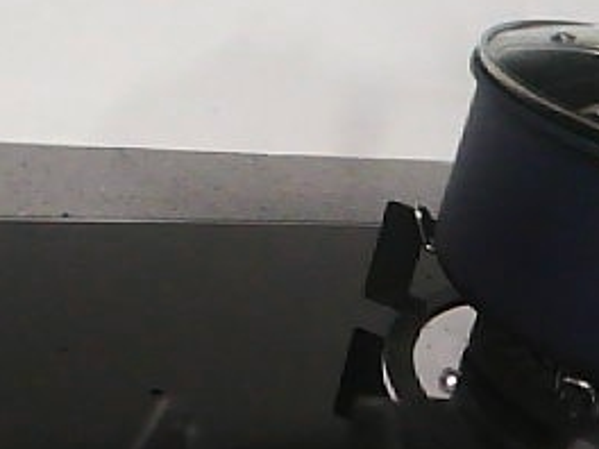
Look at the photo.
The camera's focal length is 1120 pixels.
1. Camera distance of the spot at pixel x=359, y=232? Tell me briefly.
Around 59.7 cm.
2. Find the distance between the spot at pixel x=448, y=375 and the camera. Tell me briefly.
Close to 47.7 cm.
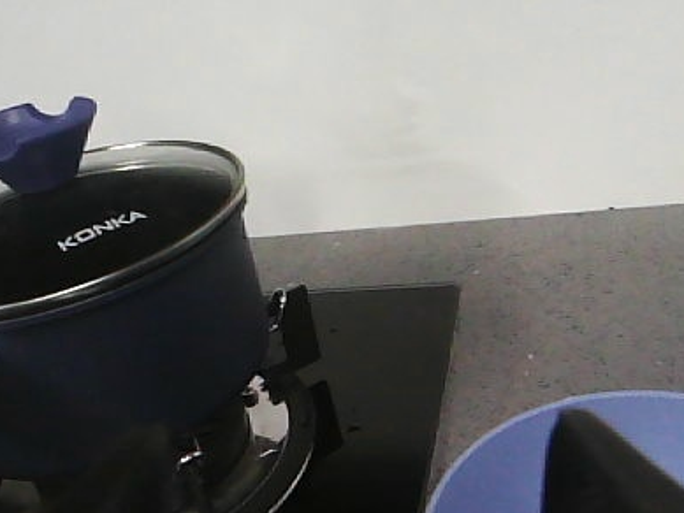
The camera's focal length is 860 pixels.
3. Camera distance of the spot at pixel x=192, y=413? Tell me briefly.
Around 35.8 cm.
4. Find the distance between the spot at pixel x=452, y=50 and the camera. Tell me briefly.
Close to 59.9 cm.
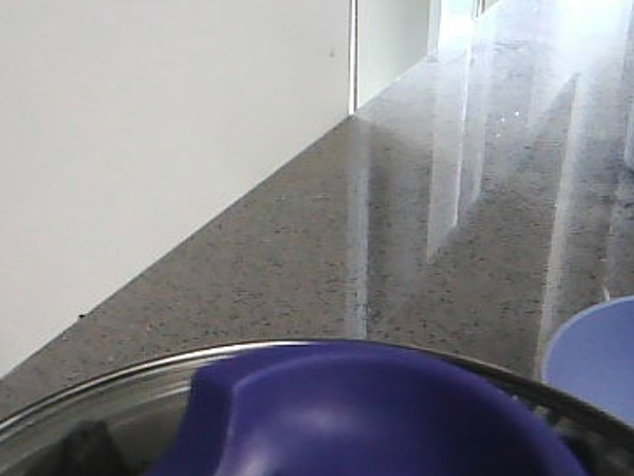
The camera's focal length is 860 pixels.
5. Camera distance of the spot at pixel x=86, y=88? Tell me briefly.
Around 44.0 cm.
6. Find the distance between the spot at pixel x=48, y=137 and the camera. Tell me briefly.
Close to 42.4 cm.
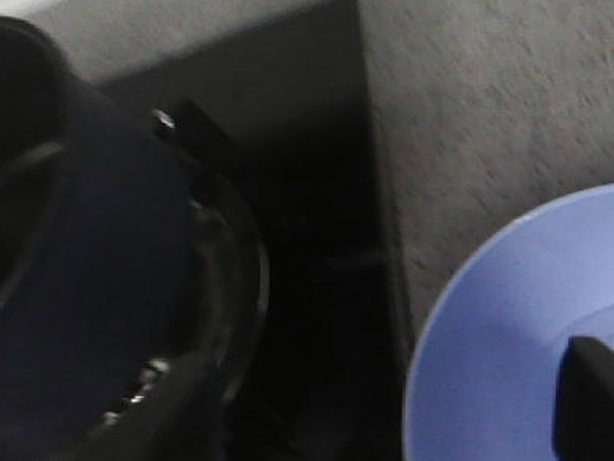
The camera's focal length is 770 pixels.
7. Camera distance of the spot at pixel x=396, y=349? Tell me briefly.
Around 33.4 cm.
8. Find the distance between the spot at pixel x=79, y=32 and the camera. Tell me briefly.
Close to 53.9 cm.
